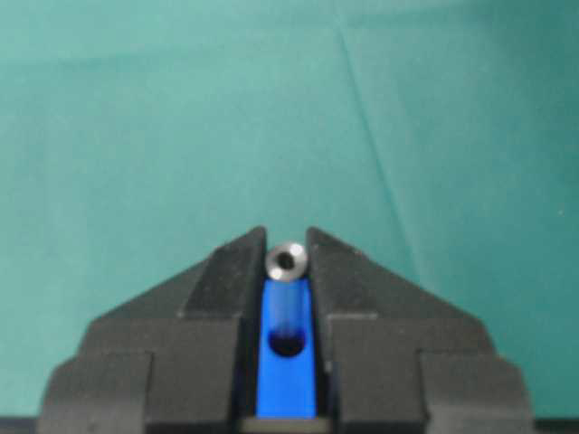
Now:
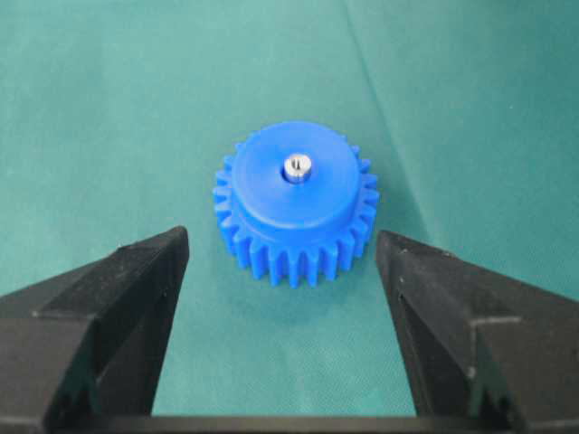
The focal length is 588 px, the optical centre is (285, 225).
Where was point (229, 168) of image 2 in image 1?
hidden
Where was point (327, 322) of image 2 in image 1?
out of view
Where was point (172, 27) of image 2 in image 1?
[137, 98]
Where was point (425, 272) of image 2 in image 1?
on the gripper
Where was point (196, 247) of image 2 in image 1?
hidden
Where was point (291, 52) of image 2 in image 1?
[284, 134]
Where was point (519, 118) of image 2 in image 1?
[571, 228]
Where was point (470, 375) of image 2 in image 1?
on the gripper
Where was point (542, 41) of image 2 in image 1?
out of view
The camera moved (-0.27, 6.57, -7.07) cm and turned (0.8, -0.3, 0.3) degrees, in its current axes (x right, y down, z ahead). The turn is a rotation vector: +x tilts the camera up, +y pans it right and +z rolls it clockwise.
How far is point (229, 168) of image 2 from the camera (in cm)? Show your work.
In image 1: hidden, so can't triangulate
Depth by eye ~ 28.8 cm
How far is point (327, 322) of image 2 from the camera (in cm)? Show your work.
In image 1: out of view, so can't triangulate
Depth by eye ~ 27.8 cm
